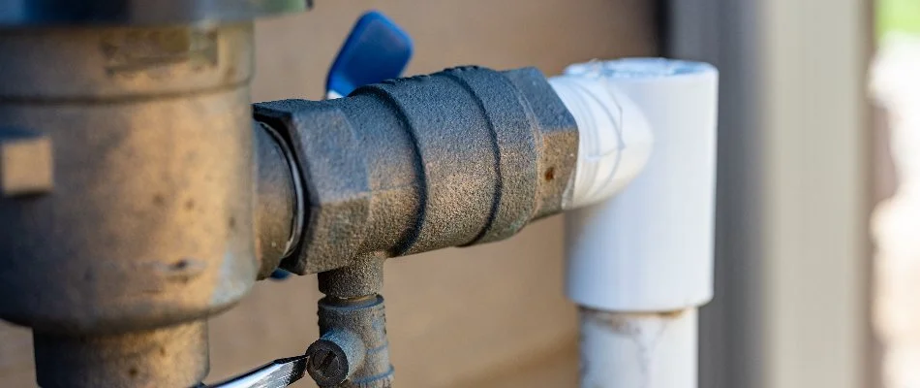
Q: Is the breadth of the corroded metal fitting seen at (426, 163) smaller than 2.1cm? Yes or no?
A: No.
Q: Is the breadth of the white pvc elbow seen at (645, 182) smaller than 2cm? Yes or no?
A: No.
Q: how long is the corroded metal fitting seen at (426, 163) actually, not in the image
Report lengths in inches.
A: 2.5in.
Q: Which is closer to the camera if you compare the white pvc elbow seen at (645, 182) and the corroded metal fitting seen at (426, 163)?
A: The corroded metal fitting.
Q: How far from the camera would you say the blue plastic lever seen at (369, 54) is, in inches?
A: 16.5in.
